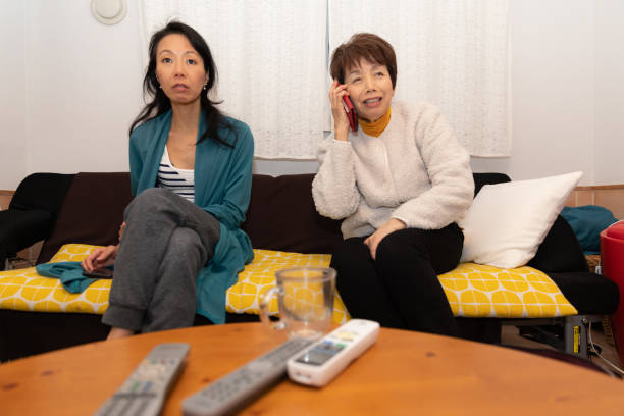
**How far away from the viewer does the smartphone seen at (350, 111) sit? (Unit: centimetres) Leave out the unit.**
157.4

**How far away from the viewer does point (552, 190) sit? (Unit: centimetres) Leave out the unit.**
156.9

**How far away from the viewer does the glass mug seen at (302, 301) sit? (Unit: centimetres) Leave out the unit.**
87.9

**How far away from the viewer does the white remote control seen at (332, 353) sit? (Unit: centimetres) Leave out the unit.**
82.1

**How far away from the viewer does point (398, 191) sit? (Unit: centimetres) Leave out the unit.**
157.6

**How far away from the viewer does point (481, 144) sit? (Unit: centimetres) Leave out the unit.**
219.7

